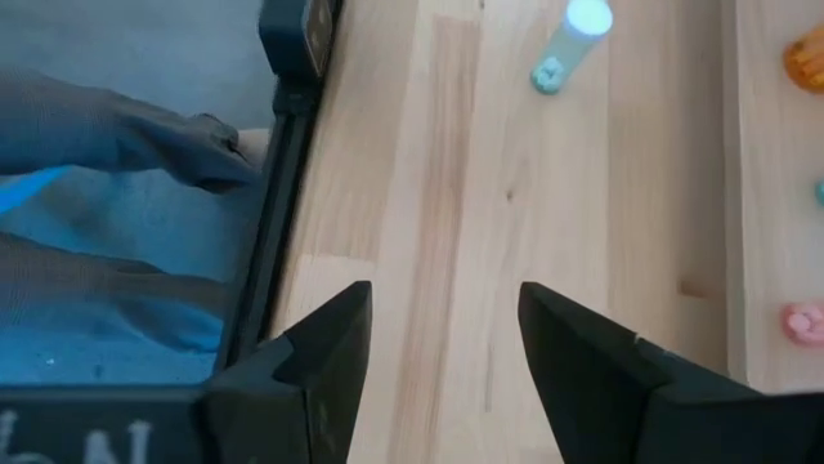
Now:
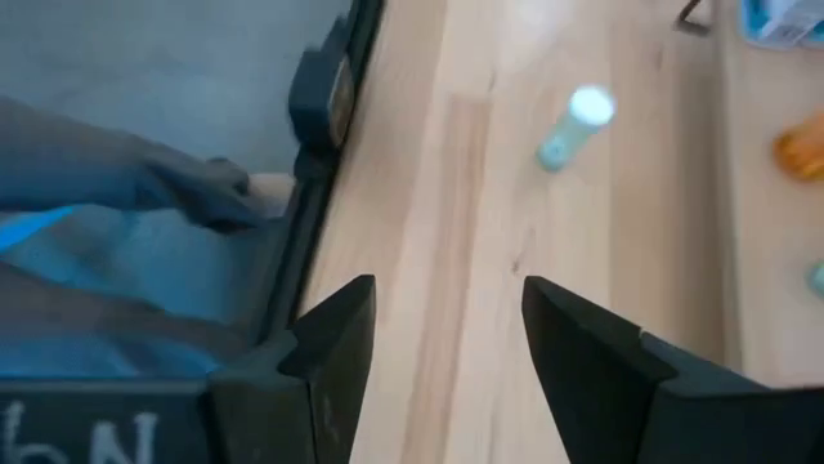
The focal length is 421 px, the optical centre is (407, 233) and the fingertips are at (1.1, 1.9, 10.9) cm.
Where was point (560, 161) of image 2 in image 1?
[556, 84]
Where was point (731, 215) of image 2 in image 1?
[735, 129]
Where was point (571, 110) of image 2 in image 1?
[566, 24]
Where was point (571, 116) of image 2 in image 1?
[566, 32]
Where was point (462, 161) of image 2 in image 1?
[451, 87]
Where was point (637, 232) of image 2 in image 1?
[637, 157]
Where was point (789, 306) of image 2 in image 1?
[791, 220]
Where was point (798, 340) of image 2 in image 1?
[800, 255]
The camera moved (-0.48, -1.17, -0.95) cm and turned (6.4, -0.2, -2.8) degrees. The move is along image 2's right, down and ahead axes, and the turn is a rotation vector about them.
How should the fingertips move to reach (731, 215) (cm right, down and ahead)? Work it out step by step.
Same point in image 1: (735, 129)
Lens distortion: small, but the parallax is too slight for a reliable depth
Estimated depth ~ 25.3 cm
Right of the camera ~ 19.8 cm
Down from the camera ~ -1.1 cm
From the fingertips = (right, down, depth) - fingertips = (19.8, -1.1, 25.3) - (1.1, 1.9, 10.9) = (18.7, -3.0, 14.4) cm
Between the fingers? no
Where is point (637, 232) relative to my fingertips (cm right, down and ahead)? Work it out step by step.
Same point in image 1: (637, 157)
Lens distortion: small, but the parallax is too slight for a reliable depth
Estimated depth ~ 29.1 cm
Right of the camera ~ 16.1 cm
Down from the camera ~ -0.1 cm
From the fingertips = (right, down, depth) - fingertips = (16.1, -0.1, 29.1) - (1.1, 1.9, 10.9) = (15.0, -2.0, 18.2) cm
Between the fingers? no
